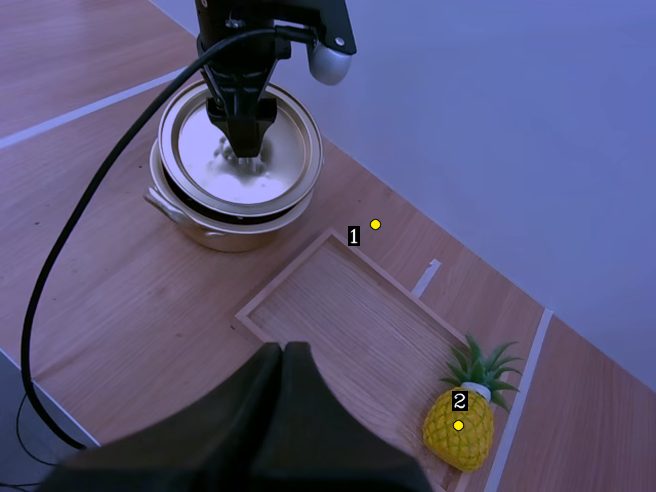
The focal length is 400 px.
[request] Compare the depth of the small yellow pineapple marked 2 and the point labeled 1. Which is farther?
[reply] the point labeled 1
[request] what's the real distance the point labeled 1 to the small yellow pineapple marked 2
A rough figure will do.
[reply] 0.27m
